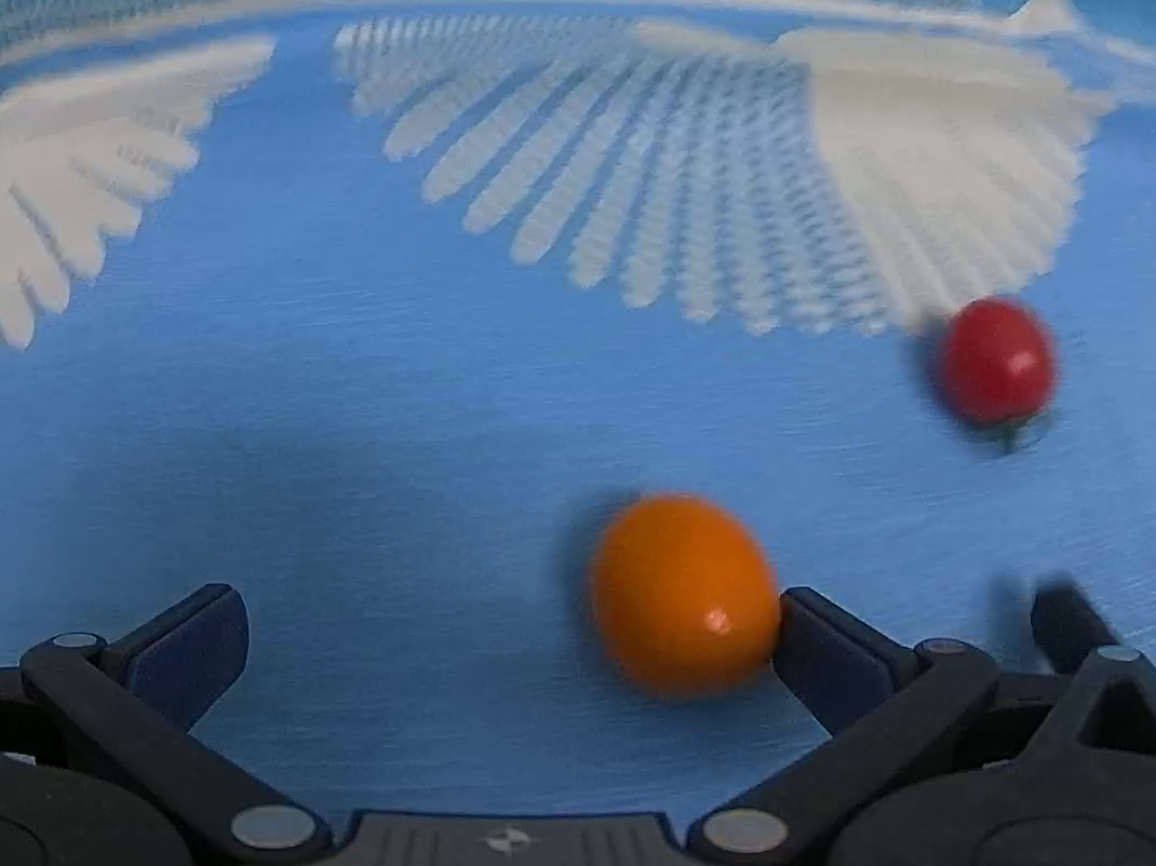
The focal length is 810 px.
(1) Which way, left or right, should the view swing so the shot moves off the small orange fruit at (683, 586) and onto the small dark red fruit at (995, 357)?
Solution: right
(2) Turn the picture upside down. Is the small orange fruit at (683, 586) now to the left or right of the small dark red fruit at (995, 357)?
Solution: right
